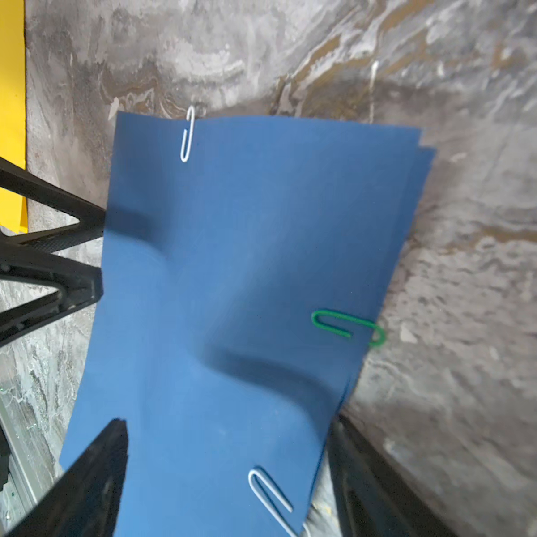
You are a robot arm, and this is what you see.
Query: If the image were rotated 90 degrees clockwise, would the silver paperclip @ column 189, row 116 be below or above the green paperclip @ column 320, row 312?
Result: above
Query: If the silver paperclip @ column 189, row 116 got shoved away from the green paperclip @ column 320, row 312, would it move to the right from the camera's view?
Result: no
